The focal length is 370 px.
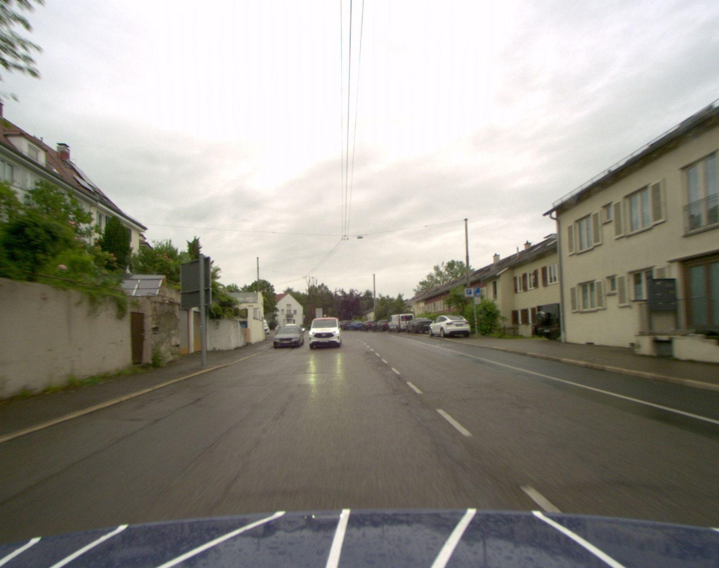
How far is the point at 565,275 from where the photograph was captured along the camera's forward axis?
718 inches

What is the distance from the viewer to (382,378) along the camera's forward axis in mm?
10669

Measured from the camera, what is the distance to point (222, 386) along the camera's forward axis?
10.3 metres

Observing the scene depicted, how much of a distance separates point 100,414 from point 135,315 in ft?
21.4

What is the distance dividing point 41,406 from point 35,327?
2.00 meters

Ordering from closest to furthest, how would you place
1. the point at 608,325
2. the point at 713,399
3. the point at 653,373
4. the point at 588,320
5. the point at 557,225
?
the point at 713,399 → the point at 653,373 → the point at 608,325 → the point at 588,320 → the point at 557,225

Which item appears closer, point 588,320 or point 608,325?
point 608,325

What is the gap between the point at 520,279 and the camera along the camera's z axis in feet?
107

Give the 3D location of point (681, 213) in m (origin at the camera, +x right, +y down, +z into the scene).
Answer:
(9.98, -2.11, 12.22)

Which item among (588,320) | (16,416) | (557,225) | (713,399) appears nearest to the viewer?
(16,416)

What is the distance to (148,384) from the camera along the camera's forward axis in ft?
33.9

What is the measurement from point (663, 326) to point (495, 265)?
3281cm

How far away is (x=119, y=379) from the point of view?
11190 millimetres

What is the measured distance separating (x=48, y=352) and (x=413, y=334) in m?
29.3

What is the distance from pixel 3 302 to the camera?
7.66 m

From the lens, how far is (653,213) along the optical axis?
13.2 meters

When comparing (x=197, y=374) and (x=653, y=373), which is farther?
(x=197, y=374)

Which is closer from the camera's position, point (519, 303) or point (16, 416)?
point (16, 416)

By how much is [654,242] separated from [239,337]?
22092 mm

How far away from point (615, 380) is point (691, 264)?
5097 mm

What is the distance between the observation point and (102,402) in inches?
314

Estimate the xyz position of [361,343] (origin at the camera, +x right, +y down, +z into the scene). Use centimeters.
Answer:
(11, 447, 2723)

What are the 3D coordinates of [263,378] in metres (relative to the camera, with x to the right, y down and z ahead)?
(-3.12, 3.04, 11.59)
